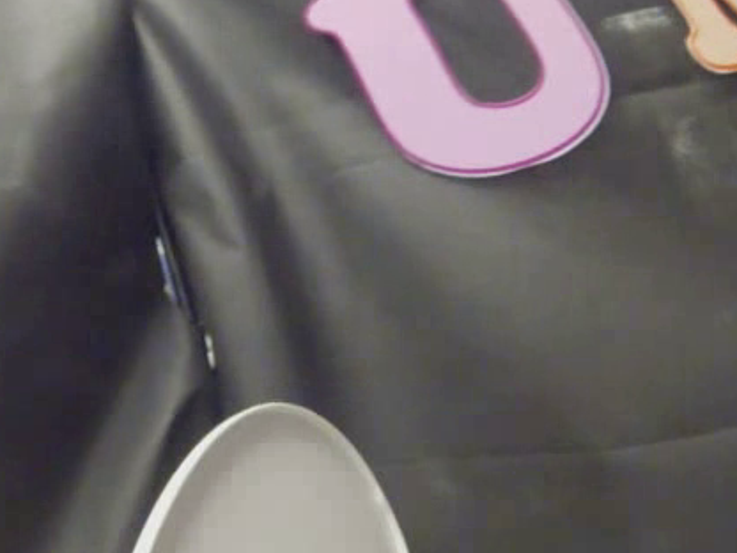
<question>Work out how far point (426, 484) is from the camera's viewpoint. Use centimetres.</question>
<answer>Roughly 56.7 centimetres.</answer>
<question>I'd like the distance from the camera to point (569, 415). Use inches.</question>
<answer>Looks like 21.3 inches.</answer>
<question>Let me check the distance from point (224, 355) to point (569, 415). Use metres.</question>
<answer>approx 0.360 metres</answer>
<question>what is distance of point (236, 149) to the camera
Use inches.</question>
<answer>Approximately 24.7 inches.</answer>
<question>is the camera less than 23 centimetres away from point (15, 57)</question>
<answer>No.</answer>
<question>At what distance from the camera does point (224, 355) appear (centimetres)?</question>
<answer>52.0 centimetres from the camera.</answer>
